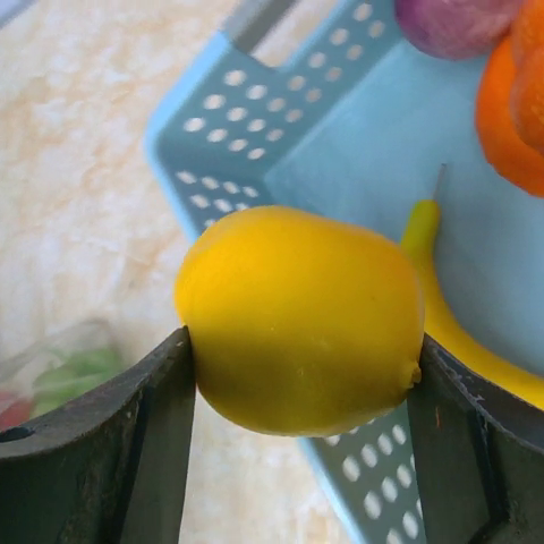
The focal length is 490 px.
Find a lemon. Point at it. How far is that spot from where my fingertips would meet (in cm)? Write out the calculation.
Where the fingertips would meet: pixel (306, 343), depth ≈ 14.9 cm
Lemon: pixel (297, 294), depth ≈ 11.7 cm
Ahead = object depth - fingertip depth = 11.7 - 14.9 = -3.2 cm
Right of the fingertips ≈ -0.1 cm
Down from the fingertips ≈ -1.6 cm
Total distance = √(ahead² + right² + down²) = √((-3.2)² + (-0.1)² + (-1.6)²) = 3.6 cm
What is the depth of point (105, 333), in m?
0.361
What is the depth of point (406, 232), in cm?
23.8
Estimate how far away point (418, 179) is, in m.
0.248
